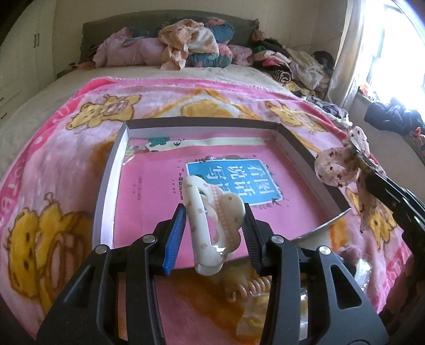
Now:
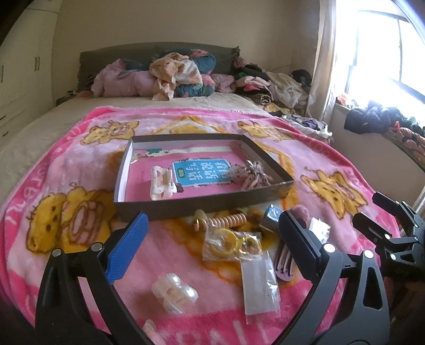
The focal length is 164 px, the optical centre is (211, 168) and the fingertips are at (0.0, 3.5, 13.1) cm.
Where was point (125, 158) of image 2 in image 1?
[114, 154]
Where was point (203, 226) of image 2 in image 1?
[240, 295]
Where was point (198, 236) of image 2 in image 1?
[232, 306]
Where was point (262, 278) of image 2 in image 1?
out of view
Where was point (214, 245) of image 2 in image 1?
[255, 320]
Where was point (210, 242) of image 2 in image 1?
[249, 316]
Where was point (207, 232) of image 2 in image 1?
[247, 305]
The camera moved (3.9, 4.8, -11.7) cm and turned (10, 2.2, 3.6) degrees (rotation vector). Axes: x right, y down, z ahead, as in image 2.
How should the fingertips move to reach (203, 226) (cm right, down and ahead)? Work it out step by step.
Same point in image 1: (240, 295)
Lens distortion: too large to triangulate
Depth by eye: about 20.4 cm
Right of the camera: about -1.2 cm
Down from the camera: about 7.6 cm
From the fingertips = (right, down, depth) - fingertips = (-1.2, 7.6, 20.4) - (0.0, 3.5, 13.1) = (-1.2, 4.1, 7.3) cm
Between the fingers? no
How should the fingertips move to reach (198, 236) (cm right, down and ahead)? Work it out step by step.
Same point in image 1: (232, 306)
Lens distortion: too large to triangulate
Depth by eye: about 20.6 cm
Right of the camera: about -1.8 cm
Down from the camera: about 9.2 cm
From the fingertips = (right, down, depth) - fingertips = (-1.8, 9.2, 20.6) - (0.0, 3.5, 13.1) = (-1.8, 5.7, 7.5) cm
Between the fingers? no
